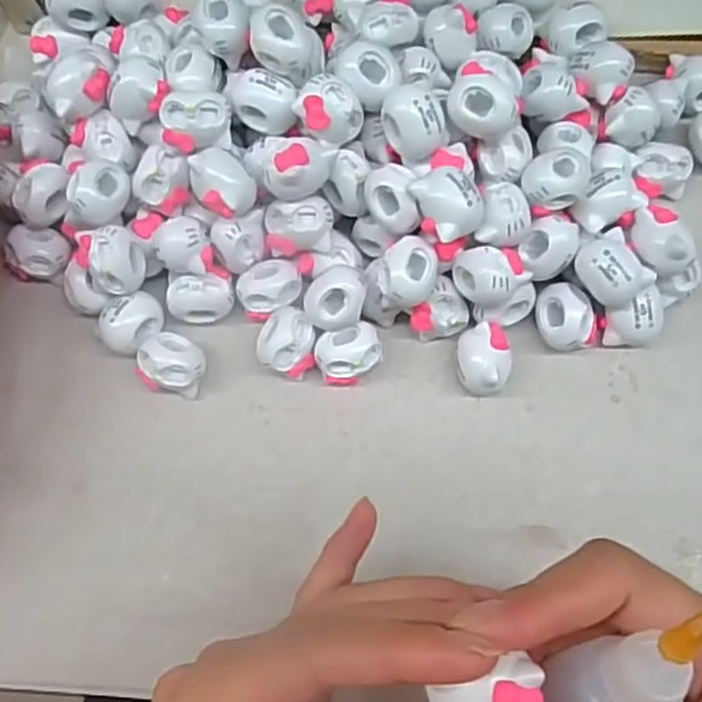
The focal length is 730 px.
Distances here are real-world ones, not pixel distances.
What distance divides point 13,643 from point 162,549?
62 millimetres

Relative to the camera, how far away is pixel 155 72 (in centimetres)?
27.0

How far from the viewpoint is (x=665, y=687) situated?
0.153 metres

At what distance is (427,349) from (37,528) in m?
0.164

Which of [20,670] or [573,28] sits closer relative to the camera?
[20,670]

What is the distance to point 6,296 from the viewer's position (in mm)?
302

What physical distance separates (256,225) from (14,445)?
0.413 ft

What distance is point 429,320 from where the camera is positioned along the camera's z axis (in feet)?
0.901

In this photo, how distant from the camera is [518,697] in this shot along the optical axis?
0.526 ft

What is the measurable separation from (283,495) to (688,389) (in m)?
0.163

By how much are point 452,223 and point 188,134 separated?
4.02 inches

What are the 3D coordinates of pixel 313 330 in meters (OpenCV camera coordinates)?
(-0.014, -0.008, 0.278)

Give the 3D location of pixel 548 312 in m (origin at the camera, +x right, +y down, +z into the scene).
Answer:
(0.076, -0.015, 0.280)

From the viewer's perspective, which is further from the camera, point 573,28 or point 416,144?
point 573,28

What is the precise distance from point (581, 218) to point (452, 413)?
3.50 inches

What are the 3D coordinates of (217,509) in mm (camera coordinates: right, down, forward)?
(-50, 59, 272)

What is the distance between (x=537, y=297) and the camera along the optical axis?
284mm

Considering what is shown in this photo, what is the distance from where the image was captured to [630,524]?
27.0 cm

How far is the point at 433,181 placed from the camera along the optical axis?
25.5 cm

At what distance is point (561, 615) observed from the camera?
16.4cm

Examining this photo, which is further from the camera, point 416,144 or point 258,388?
point 258,388
